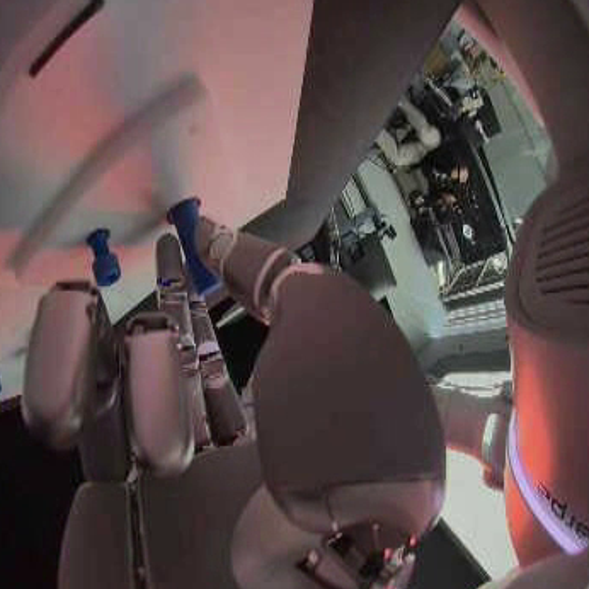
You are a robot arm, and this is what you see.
What depth would a depth sensor at the camera report for point (332, 63) (m)? No need to be exact. Just the number. Answer: 0.10
What distance separates point (193, 177) from the camera (m)? No need to be exact. Just the number. Answer: 0.10
Along the viewing direction, how far away is point (351, 116) (m)? No need to be exact. Just the number. Answer: 0.16
I'm trying to tell which is farther from the camera, point (291, 211) or point (137, 237). Answer: point (291, 211)
Can you measure point (137, 237) to point (332, 63) (m)? No need to be exact. Just the number. Answer: 0.13
How far does the camera sit from point (247, 77) (m)? No need to be exact. Just the number. Answer: 0.08
